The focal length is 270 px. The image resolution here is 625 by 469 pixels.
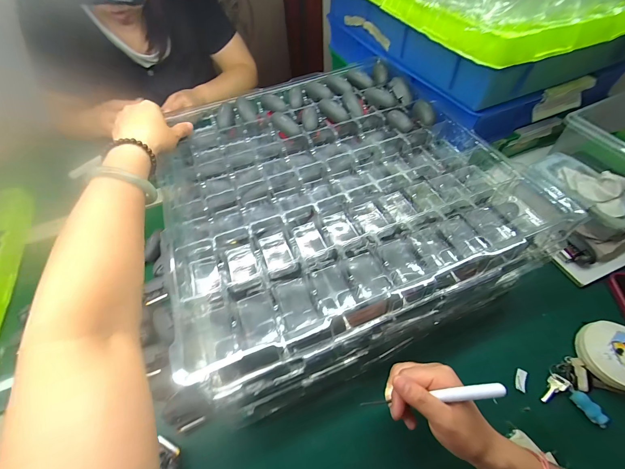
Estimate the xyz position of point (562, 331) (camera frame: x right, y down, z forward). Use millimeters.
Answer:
(350, 136, 373)

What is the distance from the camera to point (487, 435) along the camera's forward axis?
0.247m

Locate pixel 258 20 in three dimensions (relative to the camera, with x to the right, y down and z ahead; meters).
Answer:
(-0.287, -1.128, 1.406)

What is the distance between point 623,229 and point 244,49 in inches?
34.83

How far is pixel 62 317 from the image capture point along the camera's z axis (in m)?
0.186

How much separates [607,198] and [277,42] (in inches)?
63.48

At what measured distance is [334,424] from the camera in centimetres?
36.0

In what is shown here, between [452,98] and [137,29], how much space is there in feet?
2.362

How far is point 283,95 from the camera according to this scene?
498 mm

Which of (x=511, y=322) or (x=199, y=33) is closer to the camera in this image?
(x=511, y=322)

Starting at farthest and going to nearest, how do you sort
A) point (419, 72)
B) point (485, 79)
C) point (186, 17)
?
point (186, 17)
point (419, 72)
point (485, 79)

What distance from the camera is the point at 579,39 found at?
1.033 feet

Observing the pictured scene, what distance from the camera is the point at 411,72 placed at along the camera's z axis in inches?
19.32

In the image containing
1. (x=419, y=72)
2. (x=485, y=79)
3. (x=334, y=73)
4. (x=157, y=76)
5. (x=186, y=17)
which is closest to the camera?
(x=485, y=79)

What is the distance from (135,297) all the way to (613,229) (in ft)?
2.015

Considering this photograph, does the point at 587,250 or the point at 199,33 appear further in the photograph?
the point at 199,33

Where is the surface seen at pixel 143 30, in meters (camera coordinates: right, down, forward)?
(-0.402, -0.484, 0.636)

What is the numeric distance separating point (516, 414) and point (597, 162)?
1.352ft

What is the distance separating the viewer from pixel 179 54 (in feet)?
2.204

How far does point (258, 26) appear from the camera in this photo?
142.9 centimetres

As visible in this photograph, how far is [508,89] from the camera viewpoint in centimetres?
39.5

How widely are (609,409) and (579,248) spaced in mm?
214

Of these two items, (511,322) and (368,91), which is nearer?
(511,322)
